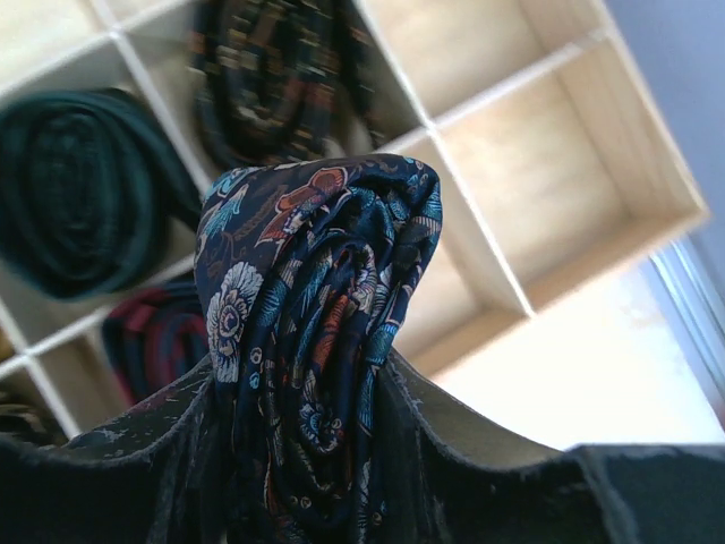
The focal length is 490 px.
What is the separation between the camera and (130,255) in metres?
0.205

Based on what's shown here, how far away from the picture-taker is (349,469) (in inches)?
4.34

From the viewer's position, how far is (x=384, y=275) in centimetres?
12.2

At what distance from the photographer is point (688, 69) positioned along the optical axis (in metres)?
0.299

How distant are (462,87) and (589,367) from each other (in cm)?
18.8

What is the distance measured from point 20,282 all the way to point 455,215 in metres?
0.217

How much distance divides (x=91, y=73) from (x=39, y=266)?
0.098 metres

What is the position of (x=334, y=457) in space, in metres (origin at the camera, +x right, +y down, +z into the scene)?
(-0.006, 0.042, 0.109)

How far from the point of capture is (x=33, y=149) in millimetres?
188

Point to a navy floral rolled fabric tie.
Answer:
(322,272)

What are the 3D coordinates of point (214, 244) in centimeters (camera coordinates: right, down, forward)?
(-3.7, -0.7, 12.1)

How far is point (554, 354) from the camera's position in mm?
311

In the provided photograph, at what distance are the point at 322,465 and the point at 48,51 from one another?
0.264 meters

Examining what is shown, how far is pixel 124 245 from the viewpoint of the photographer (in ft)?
0.672

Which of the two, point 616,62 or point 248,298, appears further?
point 616,62

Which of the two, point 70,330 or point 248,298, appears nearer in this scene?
point 248,298

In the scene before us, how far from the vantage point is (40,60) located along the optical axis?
0.805ft

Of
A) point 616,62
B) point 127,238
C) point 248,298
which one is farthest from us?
point 616,62
